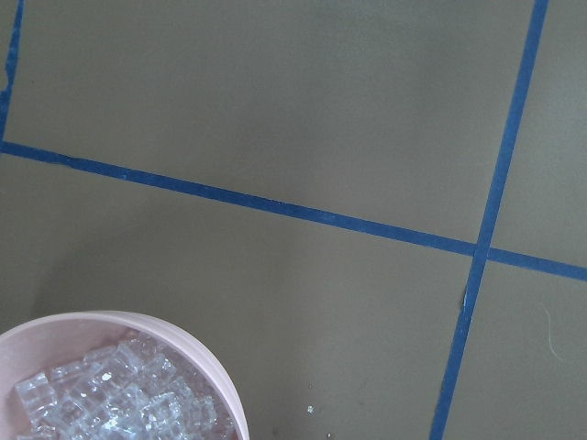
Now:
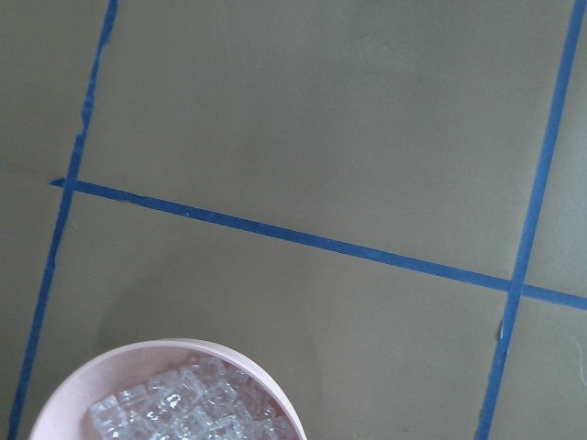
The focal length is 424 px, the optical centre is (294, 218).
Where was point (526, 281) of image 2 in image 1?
[492, 245]
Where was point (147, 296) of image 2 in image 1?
[83, 266]
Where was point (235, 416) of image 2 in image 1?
[171, 393]
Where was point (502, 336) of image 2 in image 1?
[465, 304]
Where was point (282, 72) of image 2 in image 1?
[225, 16]
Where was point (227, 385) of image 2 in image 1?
[165, 360]
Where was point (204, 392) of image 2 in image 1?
[141, 368]
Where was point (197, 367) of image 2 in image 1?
[136, 341]
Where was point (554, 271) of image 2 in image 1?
[523, 234]
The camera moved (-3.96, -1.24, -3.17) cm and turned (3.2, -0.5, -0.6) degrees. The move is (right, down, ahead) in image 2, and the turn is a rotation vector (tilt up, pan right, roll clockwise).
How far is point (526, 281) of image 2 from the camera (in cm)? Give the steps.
Match in image 1: (492, 245)
Lens distortion: small
With the camera's turn undone = (492, 245) rotated by (-3.2, 0.5, 0.6) degrees = (497, 271)
Disparity in x = 497 - 526 = -29 px
Pixels from centre = 497 - 294 = 203 px
Depth = (focal length × move right - pixels from centre × move ahead) / disparity = (424 × (-3.96) - 203 × (-3.17)) / (-29) = (-1679.04 - (-643.51)) / (-29) = -1035.53 / (-29) = 35.7 cm
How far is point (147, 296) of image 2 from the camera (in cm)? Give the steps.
Match in image 1: (83, 266)
Lens distortion: small
With the camera's turn undone = (83, 266) rotated by (-3.2, 0.5, 0.6) degrees = (85, 288)
Disparity in x = 85 - 147 = -62 px
Pixels from centre = 85 - 294 = -209 px
Depth = (focal length × move right - pixels from centre × move ahead) / disparity = (424 × (-3.96) - (-209) × (-3.17)) / (-62) = (-1679.04 - 662.53) / (-62) = -2341.57 / (-62) = 37.8 cm
